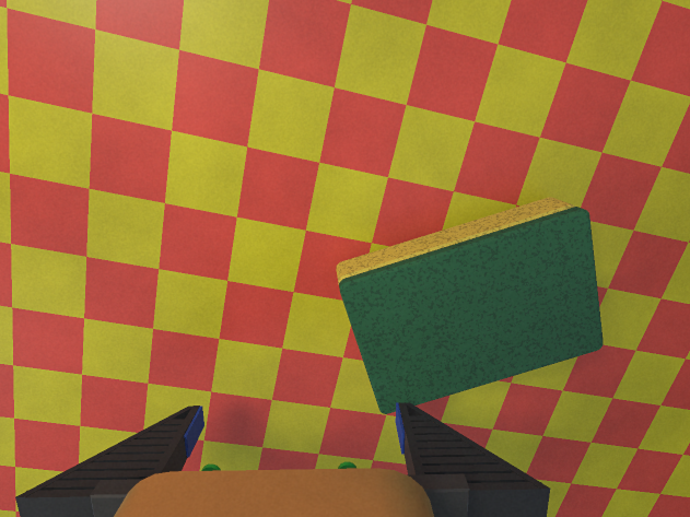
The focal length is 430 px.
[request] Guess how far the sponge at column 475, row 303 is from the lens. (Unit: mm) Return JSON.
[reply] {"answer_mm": 153}
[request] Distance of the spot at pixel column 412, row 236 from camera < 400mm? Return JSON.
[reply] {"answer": true}
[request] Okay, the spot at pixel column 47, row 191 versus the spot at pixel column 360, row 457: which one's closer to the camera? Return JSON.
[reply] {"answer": "spot at pixel column 47, row 191"}
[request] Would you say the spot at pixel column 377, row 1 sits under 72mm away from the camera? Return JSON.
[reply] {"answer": false}
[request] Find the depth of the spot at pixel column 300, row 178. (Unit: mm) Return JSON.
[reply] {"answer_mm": 158}
